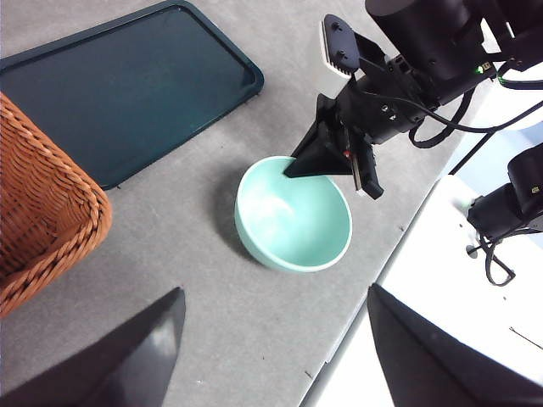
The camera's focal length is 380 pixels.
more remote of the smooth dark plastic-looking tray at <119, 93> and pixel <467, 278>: Pixel <467, 278>.
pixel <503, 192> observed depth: 49.7 cm.
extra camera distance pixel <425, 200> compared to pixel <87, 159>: 16.9 cm.
